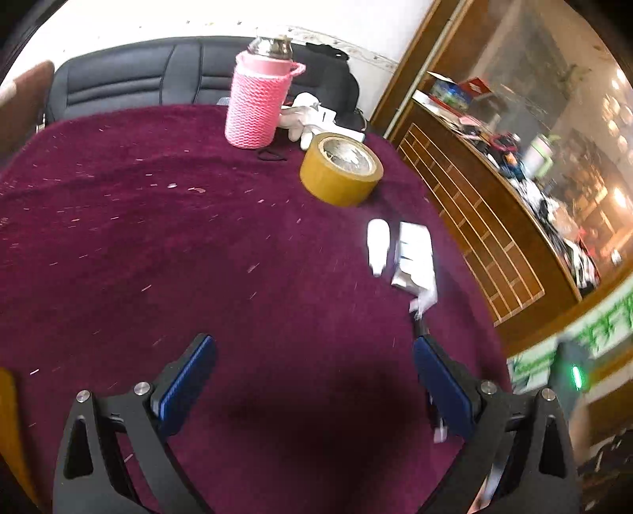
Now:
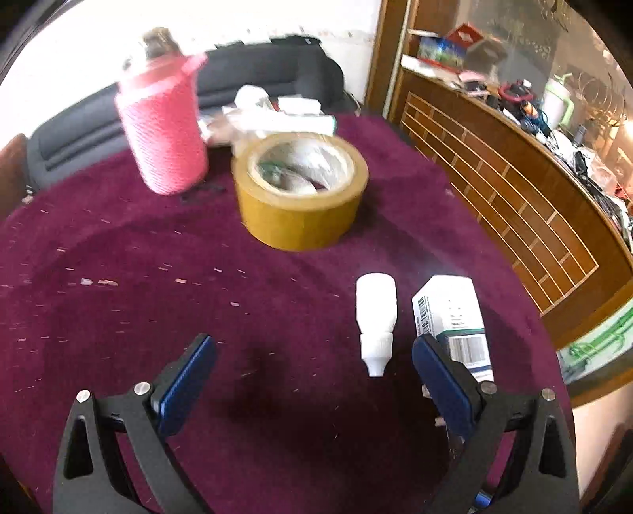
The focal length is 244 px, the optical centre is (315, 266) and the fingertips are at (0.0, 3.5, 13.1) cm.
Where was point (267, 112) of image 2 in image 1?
[320, 115]
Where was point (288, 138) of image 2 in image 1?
[339, 138]
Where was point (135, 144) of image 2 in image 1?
[232, 105]
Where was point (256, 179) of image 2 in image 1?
[323, 154]
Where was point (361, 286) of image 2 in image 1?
[372, 226]
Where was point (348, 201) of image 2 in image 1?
[372, 182]
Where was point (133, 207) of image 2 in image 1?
[210, 147]
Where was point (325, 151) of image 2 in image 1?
[358, 153]
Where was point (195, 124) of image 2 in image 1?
[279, 108]
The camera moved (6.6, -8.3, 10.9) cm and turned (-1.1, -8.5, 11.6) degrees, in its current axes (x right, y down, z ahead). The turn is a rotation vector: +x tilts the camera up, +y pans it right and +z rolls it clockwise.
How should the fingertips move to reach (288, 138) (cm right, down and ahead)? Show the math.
In image 1: (339, 138)
Lens distortion: large, but it has little effect on this depth
Corrected for the turn = (339, 138) rotated by (1.1, 8.5, -11.6) degrees = (349, 124)
Shift in x = 349 - 288 = 61 px
Pixels from centre = 349 - 315 = 34 px
Depth = (focal length × move right - pixels from centre × move ahead) / shift = (244 × 6.6 - 34 × 10.9) / 61 = (1610.4 - 370.6) / 61 = 1239.8 / 61 = 20.3 cm
Right of the camera ≈ -2.6 cm
Down from the camera ≈ -11.9 cm
From the fingertips = (right, down, depth) - fingertips = (-2.6, -11.9, 20.3) - (0.0, 3.5, 13.1) = (-2.6, -15.4, 7.2) cm
Is that point where the fingertips would close? no
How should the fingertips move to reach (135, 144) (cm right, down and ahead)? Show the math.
In image 1: (232, 105)
Lens distortion: too large to triangulate
Depth ≈ 16.8 cm
Right of the camera ≈ -17.8 cm
Down from the camera ≈ -12.1 cm
From the fingertips = (right, down, depth) - fingertips = (-17.8, -12.1, 16.8) - (0.0, 3.5, 13.1) = (-17.8, -15.6, 3.7) cm
Is that point where the fingertips would close? no
